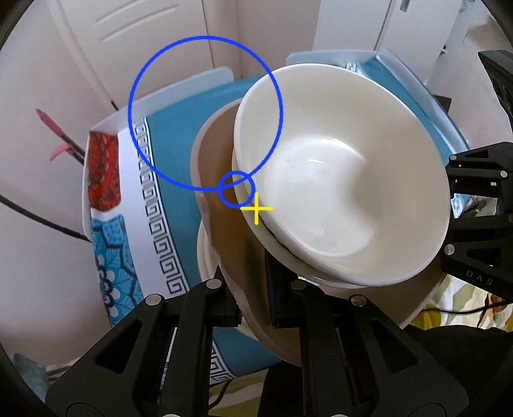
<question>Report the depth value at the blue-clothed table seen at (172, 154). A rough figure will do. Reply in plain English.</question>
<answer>The blue-clothed table seen at (172, 154) sits about 10 inches away.</answer>
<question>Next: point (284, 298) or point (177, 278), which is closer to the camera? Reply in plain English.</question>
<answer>Point (284, 298) is nearer.</answer>
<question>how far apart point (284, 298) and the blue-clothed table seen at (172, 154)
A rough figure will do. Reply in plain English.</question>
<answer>The distance is about 10 inches.</answer>
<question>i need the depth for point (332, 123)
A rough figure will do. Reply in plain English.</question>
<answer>About 5 inches.</answer>
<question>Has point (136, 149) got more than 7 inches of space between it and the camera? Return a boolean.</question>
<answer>True</answer>
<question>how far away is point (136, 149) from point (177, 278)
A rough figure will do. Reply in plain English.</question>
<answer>8 inches or so.</answer>
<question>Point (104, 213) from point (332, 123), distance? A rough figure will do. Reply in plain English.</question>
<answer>Somewhere around 12 inches.</answer>
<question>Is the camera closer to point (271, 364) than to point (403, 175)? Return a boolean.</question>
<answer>False</answer>
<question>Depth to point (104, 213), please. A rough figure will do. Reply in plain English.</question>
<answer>9 inches, roughly.</answer>
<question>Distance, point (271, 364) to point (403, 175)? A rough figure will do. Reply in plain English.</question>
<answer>Around 8 inches.</answer>
